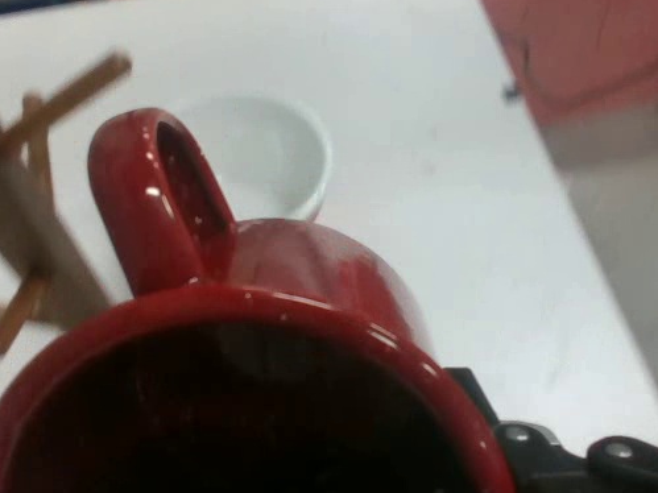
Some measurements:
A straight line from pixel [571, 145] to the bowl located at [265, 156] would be 0.97 m long.
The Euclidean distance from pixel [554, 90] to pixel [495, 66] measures 0.72 m.
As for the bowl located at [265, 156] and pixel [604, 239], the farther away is pixel [604, 239].
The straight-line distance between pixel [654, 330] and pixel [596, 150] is 0.36 m.
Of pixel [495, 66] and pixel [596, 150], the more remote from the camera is pixel [596, 150].
